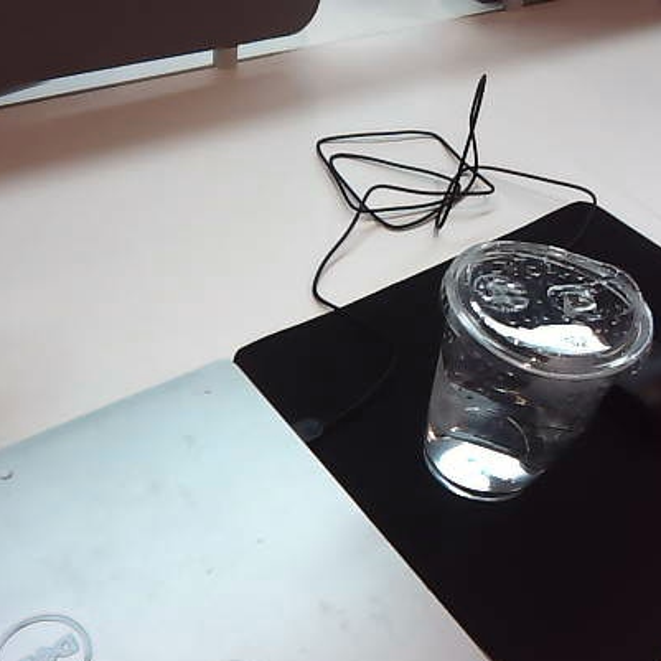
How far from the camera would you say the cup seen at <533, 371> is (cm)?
32.5 cm
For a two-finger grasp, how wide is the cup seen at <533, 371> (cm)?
8.1 cm
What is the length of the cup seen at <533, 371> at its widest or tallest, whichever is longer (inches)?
5.1 in
